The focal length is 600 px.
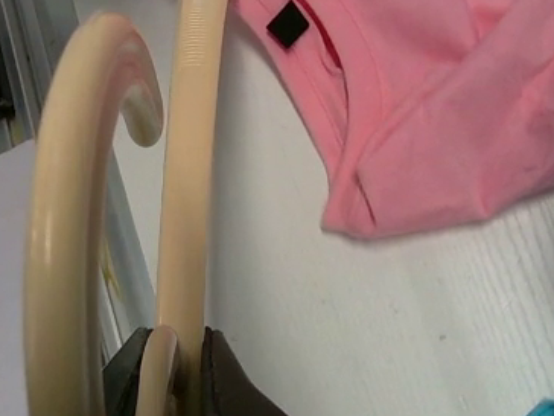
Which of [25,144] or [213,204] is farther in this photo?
[25,144]

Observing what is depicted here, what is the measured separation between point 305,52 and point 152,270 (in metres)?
0.14

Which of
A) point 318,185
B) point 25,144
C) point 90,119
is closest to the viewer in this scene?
point 90,119

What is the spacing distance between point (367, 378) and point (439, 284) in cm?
5.6

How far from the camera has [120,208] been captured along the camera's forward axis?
34.1 centimetres

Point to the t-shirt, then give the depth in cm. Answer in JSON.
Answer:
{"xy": [480, 40], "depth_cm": 28.6}

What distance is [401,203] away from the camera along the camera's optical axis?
278mm

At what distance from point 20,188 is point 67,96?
0.32 meters

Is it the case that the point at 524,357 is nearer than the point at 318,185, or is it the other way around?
the point at 524,357

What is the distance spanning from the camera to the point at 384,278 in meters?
0.29

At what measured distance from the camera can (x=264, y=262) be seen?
31.0 centimetres

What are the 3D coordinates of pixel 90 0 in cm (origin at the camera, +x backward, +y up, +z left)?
(-37.6, 12.9, 11.7)

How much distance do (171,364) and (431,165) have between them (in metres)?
0.19

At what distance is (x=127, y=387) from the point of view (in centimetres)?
9.9

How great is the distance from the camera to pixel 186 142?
143 millimetres

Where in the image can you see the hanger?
[194,131]

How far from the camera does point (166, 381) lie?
0.11 meters

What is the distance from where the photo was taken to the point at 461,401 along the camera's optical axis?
27.2 cm

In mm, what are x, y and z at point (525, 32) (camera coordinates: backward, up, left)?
(-280, 74, -106)
